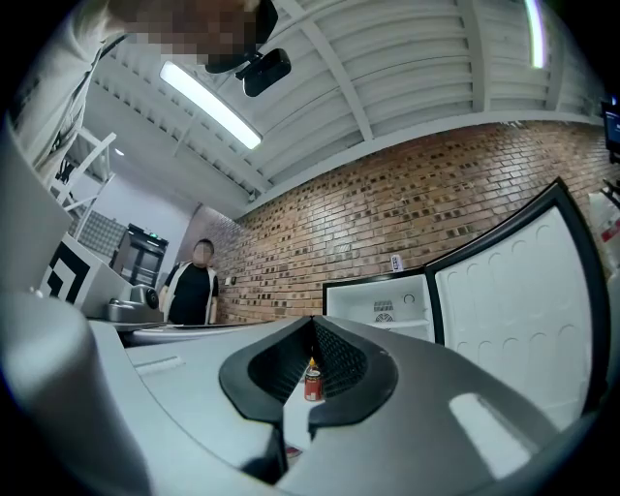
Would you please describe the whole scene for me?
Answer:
This is a wide fisheye view from a gripper in an indoor room with a white ribbed ceiling and long bright lights. A white compartment with its black-edged door standing open is on the right, and a person in a dark top and a pale outer layer stands on the left. A small red item can be seen between the dark gripper jaws in the foreground.
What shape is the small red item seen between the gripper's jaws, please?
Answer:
Roughly cylindrical, with a pointed top.
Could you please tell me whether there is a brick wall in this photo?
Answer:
Yes, there is a brick wall in the background.
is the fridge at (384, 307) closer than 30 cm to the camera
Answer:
No
